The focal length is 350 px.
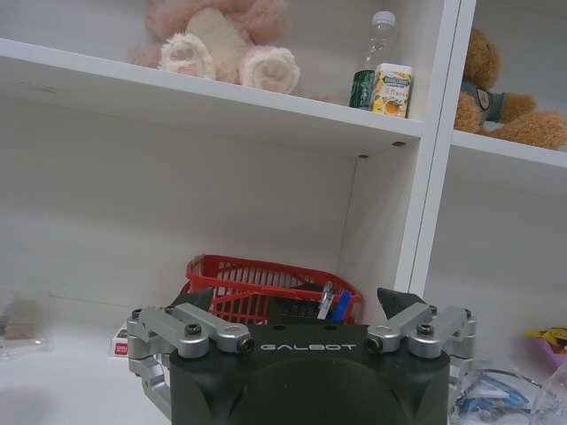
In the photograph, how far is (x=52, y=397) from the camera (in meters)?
0.34

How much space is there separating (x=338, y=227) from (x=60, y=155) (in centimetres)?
50.5

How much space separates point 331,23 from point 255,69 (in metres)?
0.29

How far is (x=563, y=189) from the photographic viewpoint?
0.57 meters

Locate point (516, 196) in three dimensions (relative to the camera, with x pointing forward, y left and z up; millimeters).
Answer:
(670, -466, 38)

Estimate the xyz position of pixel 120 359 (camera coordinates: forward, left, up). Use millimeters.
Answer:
(433, 198, -181)

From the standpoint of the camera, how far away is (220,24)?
1.641 ft

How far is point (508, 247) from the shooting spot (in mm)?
676

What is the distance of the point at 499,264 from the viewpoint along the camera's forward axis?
677 millimetres

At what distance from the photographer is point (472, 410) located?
0.40 metres

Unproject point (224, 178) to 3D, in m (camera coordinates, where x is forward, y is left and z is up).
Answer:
(0.618, 0.095, 0.066)

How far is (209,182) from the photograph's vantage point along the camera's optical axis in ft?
2.02

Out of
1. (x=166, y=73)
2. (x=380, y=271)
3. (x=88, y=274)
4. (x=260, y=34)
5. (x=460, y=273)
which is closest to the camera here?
(x=166, y=73)

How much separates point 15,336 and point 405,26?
0.67 m

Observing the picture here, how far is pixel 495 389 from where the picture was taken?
0.45m

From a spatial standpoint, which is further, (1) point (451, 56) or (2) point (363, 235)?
(2) point (363, 235)

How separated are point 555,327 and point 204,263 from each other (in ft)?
2.33

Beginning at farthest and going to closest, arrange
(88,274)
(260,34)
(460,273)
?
1. (460,273)
2. (88,274)
3. (260,34)

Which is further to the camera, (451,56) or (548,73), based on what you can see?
(548,73)

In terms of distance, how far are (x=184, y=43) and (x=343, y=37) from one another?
13.13 inches

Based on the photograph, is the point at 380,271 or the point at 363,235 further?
the point at 363,235

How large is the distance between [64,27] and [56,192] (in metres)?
0.28

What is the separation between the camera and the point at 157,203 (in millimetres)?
610
